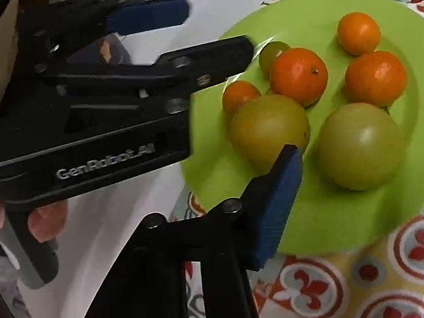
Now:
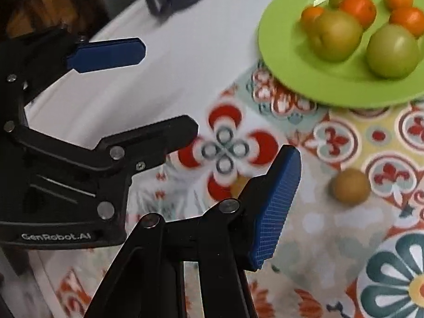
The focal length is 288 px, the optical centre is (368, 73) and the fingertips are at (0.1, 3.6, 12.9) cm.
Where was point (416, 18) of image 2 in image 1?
[386, 72]
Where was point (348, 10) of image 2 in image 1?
[281, 86]
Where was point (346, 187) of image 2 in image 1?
out of view
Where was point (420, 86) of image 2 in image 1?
[415, 188]
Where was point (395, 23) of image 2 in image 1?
[355, 97]
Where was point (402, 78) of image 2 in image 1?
[384, 183]
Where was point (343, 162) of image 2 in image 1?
[328, 317]
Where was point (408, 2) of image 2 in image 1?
[372, 40]
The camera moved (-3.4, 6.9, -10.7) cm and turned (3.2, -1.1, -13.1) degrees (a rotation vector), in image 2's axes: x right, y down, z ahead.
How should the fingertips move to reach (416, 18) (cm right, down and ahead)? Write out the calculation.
In image 1: (386, 72)
Lens distortion: small
Without the rotation = (386, 72) rotated by (-3.2, 1.1, 13.1) degrees = (389, 93)
Shift in y = 93 - 18 = 75 px
Pixels from centre = 93 - 73 = 20 px
Depth = (focal length · move down - pixels from centre · move ahead) / shift = (288 · 6.9 - 20 · (-10.7)) / 75 = (1987.2 - (-214)) / 75 = 2201.2 / 75 = 29.3 cm
Right of the camera = (x - centre x) · depth / focal length = (416 - 368) · 29.3 / 288 = 4.9 cm
Down from the camera = (y - centre y) · depth / focal length = (18 - 73) · 29.3 / 288 = -5.6 cm
From the fingertips = (right, down, depth) - fingertips = (4.9, -5.6, 29.3) - (0.1, 3.6, 12.9) = (4.8, -9.2, 16.4) cm
Would the fingertips close on that exact spot? no
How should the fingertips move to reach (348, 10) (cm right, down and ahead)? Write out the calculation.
In image 1: (281, 86)
Lens distortion: small
Without the rotation = (281, 86) rotated by (-3.2, 1.1, 13.1) degrees = (284, 83)
Shift in y = 83 - 10 = 73 px
Pixels from centre = 83 - 73 = 10 px
Depth = (focal length · move down - pixels from centre · move ahead) / shift = (288 · 6.9 - 10 · (-10.7)) / 73 = (1987.2 - (-107)) / 73 = 2094.2 / 73 = 28.7 cm
Right of the camera = (x - centre x) · depth / focal length = (348 - 368) · 28.7 / 288 = -2.0 cm
Down from the camera = (y - centre y) · depth / focal length = (10 - 73) · 28.7 / 288 = -6.3 cm
From the fingertips = (right, down, depth) - fingertips = (-2.0, -6.3, 28.7) - (0.1, 3.6, 12.9) = (-2.1, -9.9, 15.8) cm
Would the fingertips close on that exact spot? no
